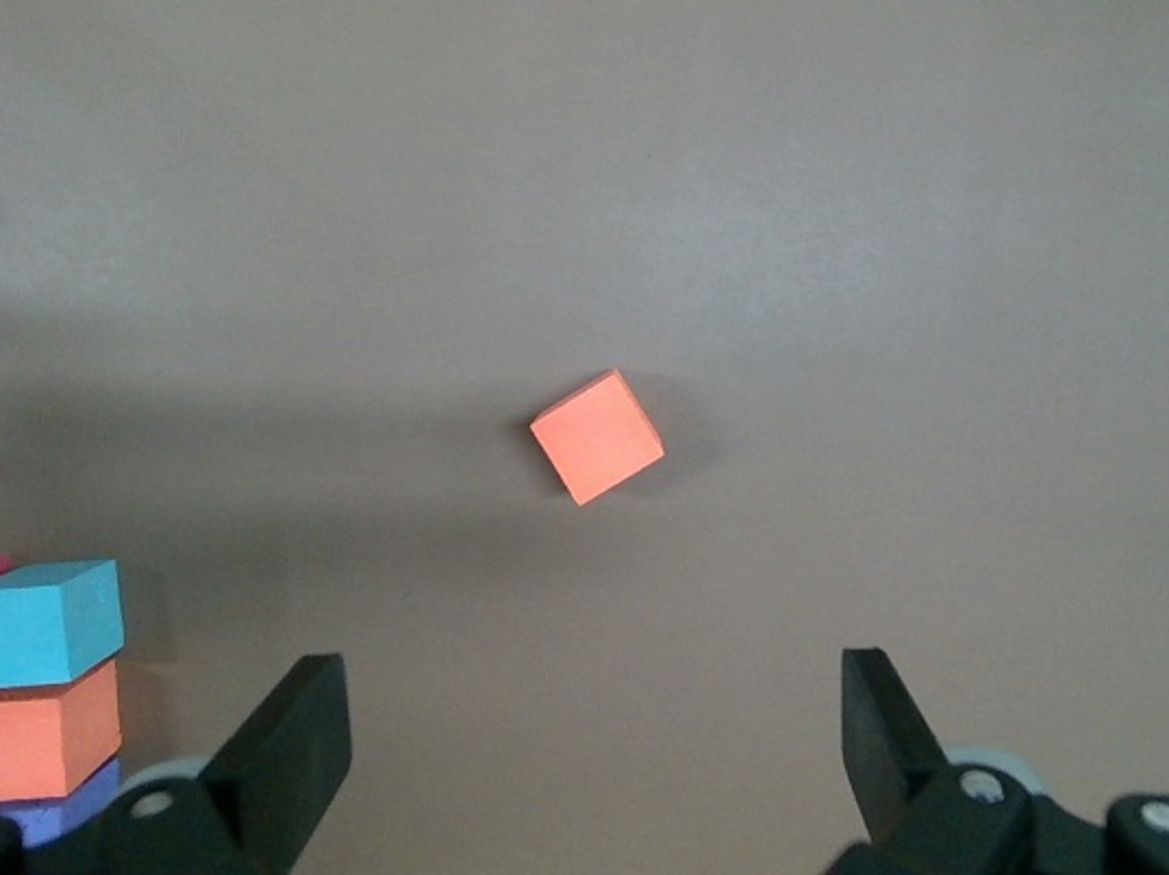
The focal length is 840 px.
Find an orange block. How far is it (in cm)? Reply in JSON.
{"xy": [35, 743], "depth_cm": 51.0}
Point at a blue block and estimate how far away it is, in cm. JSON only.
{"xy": [46, 619], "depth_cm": 50.6}
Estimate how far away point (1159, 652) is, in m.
0.603
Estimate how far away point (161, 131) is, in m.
0.553
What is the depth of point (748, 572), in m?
0.587
